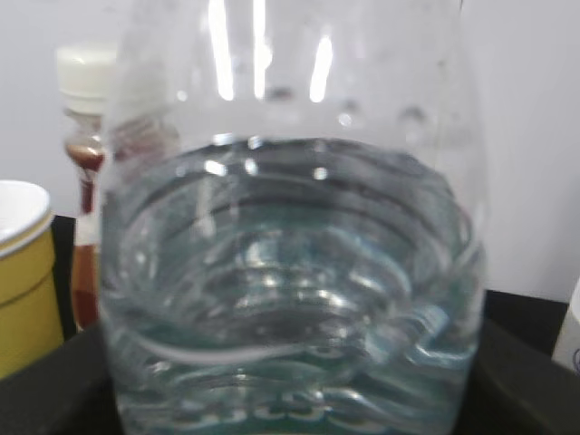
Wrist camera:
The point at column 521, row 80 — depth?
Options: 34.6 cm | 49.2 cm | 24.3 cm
24.3 cm
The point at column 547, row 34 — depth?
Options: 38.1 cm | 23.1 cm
23.1 cm
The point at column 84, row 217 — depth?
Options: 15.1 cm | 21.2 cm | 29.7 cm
15.1 cm
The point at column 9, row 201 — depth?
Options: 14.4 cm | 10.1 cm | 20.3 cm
20.3 cm
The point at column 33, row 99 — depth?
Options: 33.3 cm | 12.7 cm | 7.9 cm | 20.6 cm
33.3 cm
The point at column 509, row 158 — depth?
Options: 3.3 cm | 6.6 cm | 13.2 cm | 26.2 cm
26.2 cm
